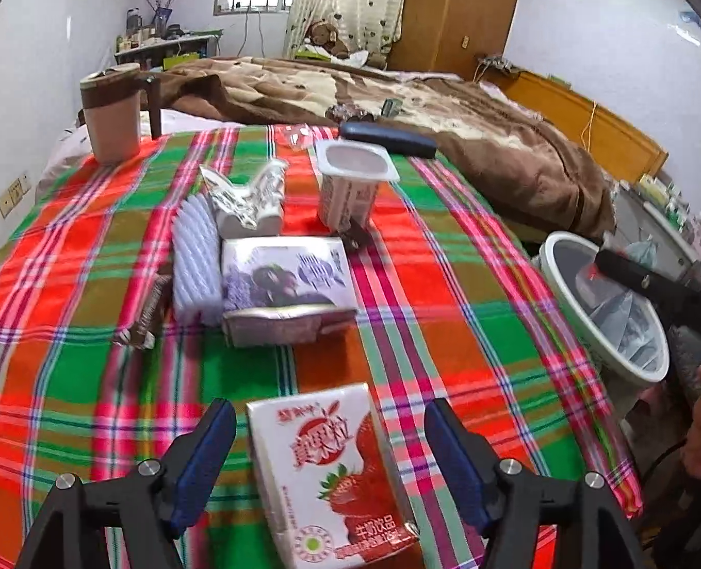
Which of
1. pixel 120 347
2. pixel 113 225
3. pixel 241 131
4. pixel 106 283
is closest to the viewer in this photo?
pixel 120 347

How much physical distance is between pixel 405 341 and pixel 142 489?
0.165 metres

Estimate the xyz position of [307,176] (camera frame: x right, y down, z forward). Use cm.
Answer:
(-4.5, -11.7, 32.4)

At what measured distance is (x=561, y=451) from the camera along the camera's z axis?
15.1cm

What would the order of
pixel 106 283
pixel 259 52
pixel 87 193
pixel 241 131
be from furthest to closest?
pixel 259 52 → pixel 241 131 → pixel 87 193 → pixel 106 283

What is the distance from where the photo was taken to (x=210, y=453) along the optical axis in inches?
3.05

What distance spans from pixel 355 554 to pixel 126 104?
0.471m

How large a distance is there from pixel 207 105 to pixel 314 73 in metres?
0.679

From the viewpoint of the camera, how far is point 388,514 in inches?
3.63

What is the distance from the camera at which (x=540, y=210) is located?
80.3 centimetres

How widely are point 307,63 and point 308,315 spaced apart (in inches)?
70.99

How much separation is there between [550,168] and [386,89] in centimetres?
79.4

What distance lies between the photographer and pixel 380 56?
6.897ft

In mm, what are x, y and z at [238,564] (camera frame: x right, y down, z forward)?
(-46, 117, 88)

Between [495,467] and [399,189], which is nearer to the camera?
[495,467]

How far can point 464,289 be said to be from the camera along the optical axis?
0.241 m

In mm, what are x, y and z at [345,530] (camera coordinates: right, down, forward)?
(-1, 84, 85)

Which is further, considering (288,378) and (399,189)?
(399,189)

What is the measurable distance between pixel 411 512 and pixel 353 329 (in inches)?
4.54

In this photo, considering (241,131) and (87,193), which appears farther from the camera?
(241,131)

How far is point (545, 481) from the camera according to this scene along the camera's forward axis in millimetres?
61

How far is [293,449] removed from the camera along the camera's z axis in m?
0.101

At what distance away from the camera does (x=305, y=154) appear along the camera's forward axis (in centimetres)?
36.9
